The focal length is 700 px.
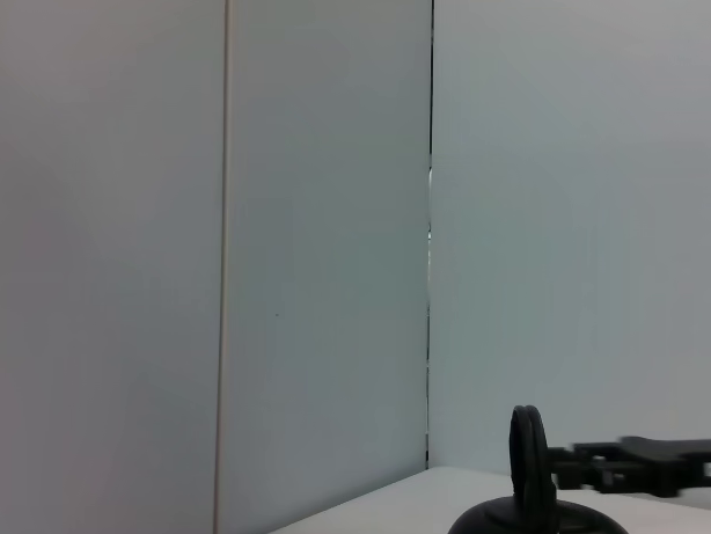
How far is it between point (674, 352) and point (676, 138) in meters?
0.244

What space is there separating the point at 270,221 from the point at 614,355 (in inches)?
17.49

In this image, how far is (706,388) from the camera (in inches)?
31.17

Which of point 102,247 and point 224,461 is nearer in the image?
point 102,247

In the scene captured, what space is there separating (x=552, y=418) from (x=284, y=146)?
1.553 feet

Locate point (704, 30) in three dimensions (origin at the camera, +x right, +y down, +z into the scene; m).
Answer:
(0.392, -0.266, 0.802)

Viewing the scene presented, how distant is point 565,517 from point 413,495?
39.0 cm

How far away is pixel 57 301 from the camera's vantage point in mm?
502

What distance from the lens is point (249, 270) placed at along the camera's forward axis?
0.664 meters

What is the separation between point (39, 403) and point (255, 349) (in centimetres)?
21.8

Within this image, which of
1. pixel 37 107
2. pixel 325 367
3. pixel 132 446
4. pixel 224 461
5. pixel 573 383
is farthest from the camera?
pixel 573 383

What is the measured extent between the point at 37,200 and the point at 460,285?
1.922 ft

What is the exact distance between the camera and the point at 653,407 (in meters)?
0.819

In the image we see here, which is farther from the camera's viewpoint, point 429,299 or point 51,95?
point 429,299

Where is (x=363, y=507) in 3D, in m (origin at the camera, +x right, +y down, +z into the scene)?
(0.008, 0.260, 0.763)

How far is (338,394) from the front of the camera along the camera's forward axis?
786 mm

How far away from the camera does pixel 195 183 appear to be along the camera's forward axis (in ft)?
1.991

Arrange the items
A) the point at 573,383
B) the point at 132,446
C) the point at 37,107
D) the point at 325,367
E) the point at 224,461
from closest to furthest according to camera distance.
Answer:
the point at 37,107
the point at 132,446
the point at 224,461
the point at 325,367
the point at 573,383

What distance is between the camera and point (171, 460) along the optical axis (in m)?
0.590

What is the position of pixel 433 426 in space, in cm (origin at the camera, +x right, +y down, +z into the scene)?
(10.6, 21.7, 95.9)

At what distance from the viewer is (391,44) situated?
88.2cm

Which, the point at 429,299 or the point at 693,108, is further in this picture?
the point at 429,299

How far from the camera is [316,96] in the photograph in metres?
0.751
